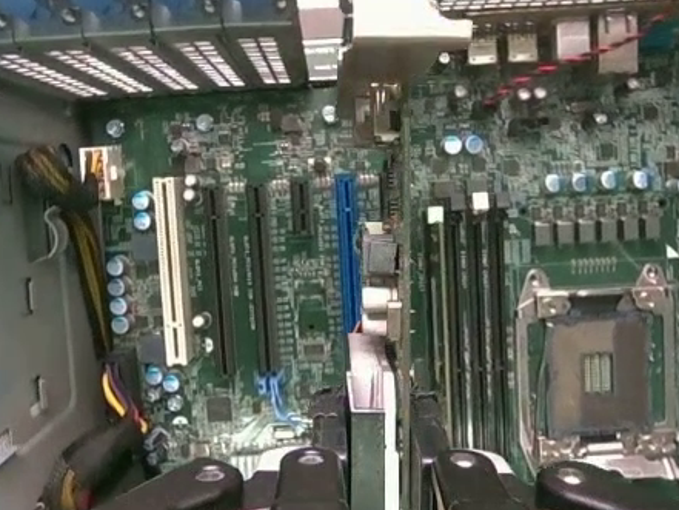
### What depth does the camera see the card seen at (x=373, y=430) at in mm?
132 mm

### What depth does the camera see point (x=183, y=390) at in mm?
291 mm

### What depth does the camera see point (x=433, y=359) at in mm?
290 mm

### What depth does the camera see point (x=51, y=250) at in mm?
243 mm

